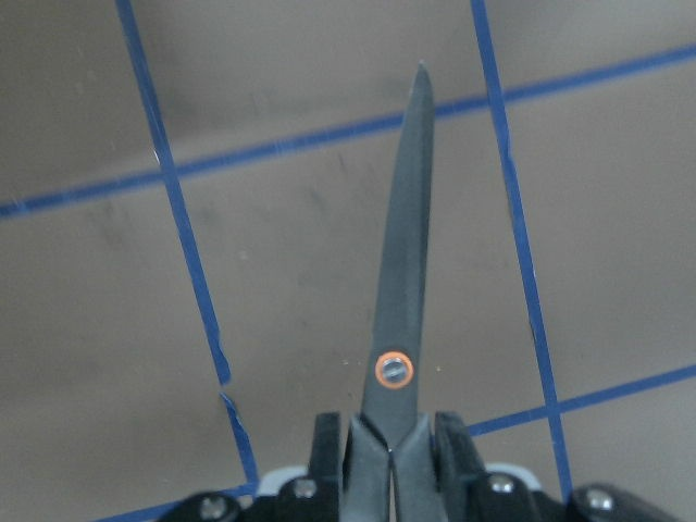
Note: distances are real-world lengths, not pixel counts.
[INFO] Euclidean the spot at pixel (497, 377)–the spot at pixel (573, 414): 71 mm.
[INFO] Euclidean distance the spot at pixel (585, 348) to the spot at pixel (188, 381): 305 mm.
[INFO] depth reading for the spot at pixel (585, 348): 395 mm.
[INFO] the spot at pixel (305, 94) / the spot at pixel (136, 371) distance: 234 mm.
